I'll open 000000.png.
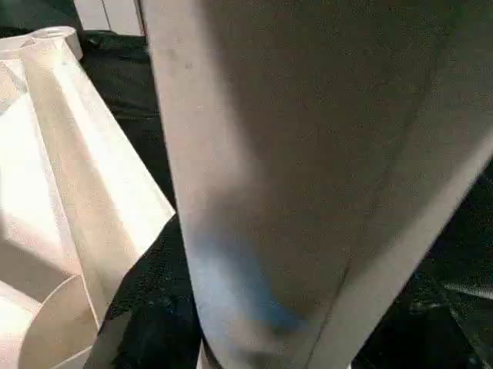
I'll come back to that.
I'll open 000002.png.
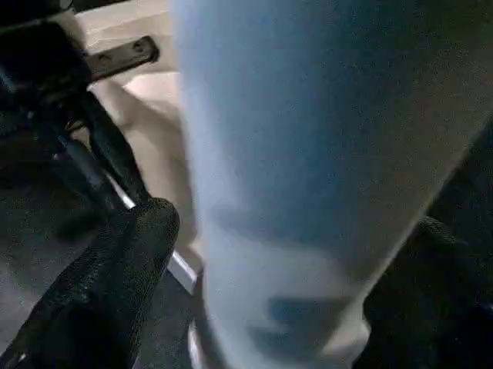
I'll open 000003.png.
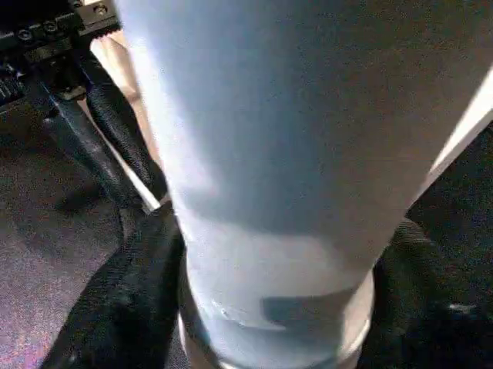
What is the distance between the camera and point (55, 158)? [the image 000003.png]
~9.0 in
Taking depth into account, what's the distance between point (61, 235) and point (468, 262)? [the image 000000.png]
~11.7 in
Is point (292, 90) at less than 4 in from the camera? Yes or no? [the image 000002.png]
yes
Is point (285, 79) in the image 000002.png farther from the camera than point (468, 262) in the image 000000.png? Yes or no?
no
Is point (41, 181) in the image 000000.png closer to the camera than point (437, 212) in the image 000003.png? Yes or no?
no
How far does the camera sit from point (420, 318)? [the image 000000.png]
~2.8 in
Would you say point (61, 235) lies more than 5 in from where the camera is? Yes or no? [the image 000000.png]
yes
